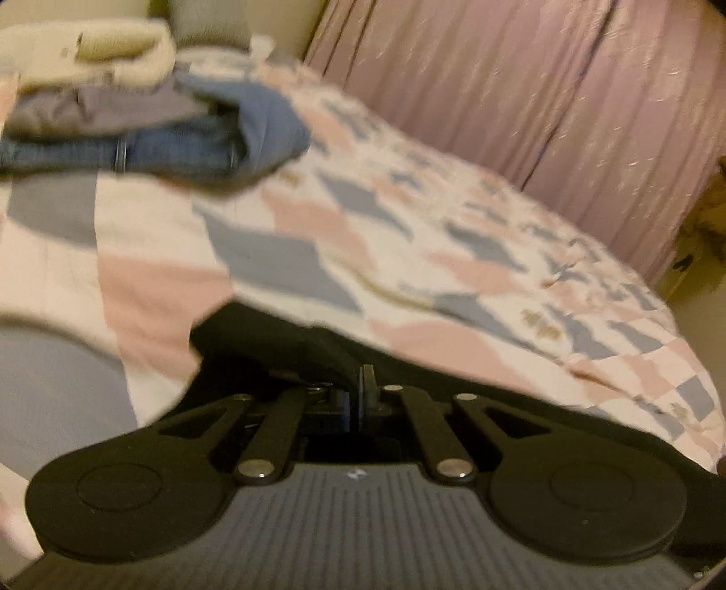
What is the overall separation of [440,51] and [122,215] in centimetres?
180.0

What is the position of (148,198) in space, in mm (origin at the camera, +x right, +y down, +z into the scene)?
(-226, -103, 311)

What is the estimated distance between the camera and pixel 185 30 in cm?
68.9

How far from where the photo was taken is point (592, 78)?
1.183m

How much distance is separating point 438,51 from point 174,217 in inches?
69.32

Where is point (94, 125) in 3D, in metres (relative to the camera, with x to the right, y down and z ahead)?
(-0.304, -0.196, 0.270)

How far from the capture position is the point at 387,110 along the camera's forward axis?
1687mm

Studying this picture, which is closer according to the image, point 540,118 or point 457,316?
point 457,316

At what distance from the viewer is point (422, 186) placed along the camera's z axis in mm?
752

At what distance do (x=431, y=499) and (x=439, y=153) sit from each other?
1227 millimetres

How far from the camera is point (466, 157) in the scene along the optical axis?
1.687 meters

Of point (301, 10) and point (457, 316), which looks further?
point (301, 10)

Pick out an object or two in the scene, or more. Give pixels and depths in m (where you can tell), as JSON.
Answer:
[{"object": "black garment", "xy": [282, 336]}, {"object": "patterned bedspread", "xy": [318, 236], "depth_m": 0.424}]

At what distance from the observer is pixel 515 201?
1.033 meters

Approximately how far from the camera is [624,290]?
34.89 inches

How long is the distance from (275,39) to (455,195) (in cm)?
131.2

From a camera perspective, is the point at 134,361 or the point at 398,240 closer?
the point at 134,361

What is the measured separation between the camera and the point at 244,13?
85.6cm
